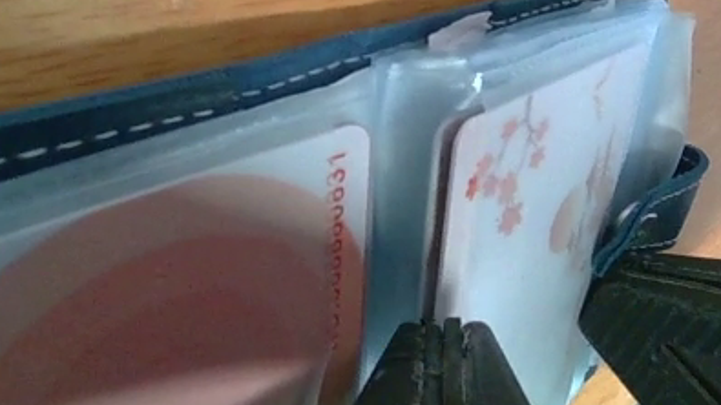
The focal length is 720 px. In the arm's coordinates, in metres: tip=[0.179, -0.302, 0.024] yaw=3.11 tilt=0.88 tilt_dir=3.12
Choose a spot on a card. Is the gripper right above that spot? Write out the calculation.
Card: at (535, 159)
Going straight down, the gripper lands at: (358, 309)
Gap right in the image ≈ 0.025 m
Gap up in the image ≈ 0.019 m
Image right, in the arm's axes = (cos(yaw), sin(yaw)) = (cos(3.11), sin(3.11)) = (-1.000, 0.032)
Image up, in the arm's axes = (-sin(yaw), cos(yaw)) = (-0.032, -1.000)
Move = gap right × image right + gap up × image up = 0.025 × (-1.000, 0.032) + 0.019 × (-0.032, -1.000) = (-0.026, -0.018) m
Target = tip + move = (0.179, -0.302) + (-0.026, -0.018) = (0.153, -0.320) m
Distance to move = √((-0.026)² + (-0.018)²) = 0.032 m
Lined up (within 0.02 m)? 0.032 ≥ 0.02, so no
